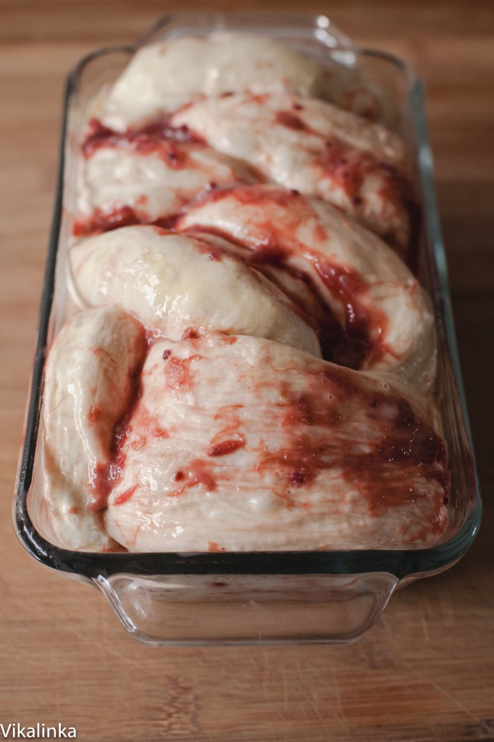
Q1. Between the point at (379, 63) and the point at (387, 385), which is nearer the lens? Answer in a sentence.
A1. It looks like the point at (387, 385) is nearer.

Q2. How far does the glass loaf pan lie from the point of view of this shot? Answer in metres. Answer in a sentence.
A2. It's about 0.348 m away.

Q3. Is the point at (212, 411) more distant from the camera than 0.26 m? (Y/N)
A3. Y

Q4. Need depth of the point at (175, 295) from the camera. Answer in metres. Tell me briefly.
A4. Close to 0.370 m.

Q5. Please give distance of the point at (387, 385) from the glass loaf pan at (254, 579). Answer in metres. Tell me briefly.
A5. roughly 0.069 m

